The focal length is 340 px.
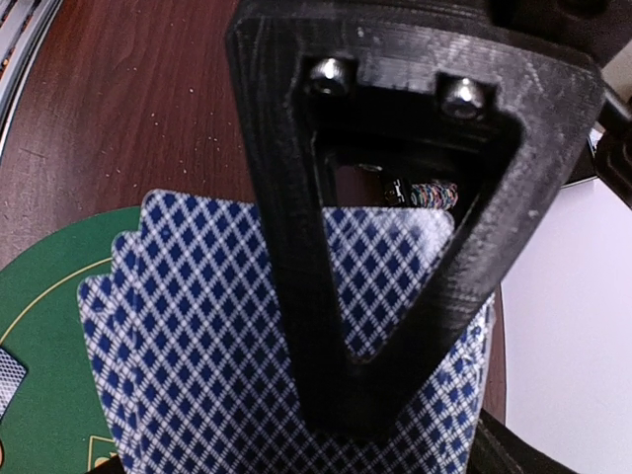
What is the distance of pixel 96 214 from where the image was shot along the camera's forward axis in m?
0.222

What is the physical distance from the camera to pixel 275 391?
2.55 inches

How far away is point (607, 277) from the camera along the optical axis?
1.291 feet

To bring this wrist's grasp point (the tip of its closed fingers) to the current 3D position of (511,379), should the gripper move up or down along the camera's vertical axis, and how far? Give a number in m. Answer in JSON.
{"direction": "down", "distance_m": 0.212}

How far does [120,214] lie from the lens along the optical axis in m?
0.232

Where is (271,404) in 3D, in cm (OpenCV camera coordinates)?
(-1.0, 3.6, 6.4)

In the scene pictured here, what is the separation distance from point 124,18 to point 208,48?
0.333ft

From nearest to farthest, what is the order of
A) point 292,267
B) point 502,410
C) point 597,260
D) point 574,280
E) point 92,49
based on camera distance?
point 292,267
point 92,49
point 597,260
point 574,280
point 502,410

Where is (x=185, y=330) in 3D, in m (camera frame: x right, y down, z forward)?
(-0.027, 0.019, 0.061)

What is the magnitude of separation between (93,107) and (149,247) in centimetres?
26.2

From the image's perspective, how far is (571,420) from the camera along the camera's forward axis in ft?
1.310

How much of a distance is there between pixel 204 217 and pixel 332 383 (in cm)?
4.1

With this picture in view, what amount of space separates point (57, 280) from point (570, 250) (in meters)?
0.666

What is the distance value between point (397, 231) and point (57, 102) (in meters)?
0.305

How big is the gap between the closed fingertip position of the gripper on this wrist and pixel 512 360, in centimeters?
57.3

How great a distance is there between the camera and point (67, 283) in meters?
0.198

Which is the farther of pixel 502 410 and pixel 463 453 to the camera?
pixel 502 410

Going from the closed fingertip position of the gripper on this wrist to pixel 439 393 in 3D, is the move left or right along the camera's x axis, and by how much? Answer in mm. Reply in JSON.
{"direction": "right", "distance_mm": 24}

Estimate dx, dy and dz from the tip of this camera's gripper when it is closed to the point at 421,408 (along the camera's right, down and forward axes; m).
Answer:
(0.020, -0.018, -0.030)

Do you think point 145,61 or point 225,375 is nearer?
point 225,375

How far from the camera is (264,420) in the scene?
0.207 ft

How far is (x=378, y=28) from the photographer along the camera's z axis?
0.045 m

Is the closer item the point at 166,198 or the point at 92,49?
the point at 166,198

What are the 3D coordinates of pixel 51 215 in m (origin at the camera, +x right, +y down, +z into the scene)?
(-0.207, -0.014, 0.200)

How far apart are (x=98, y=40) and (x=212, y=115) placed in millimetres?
147

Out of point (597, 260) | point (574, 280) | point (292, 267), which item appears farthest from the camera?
point (574, 280)

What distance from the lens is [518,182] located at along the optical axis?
0.046m
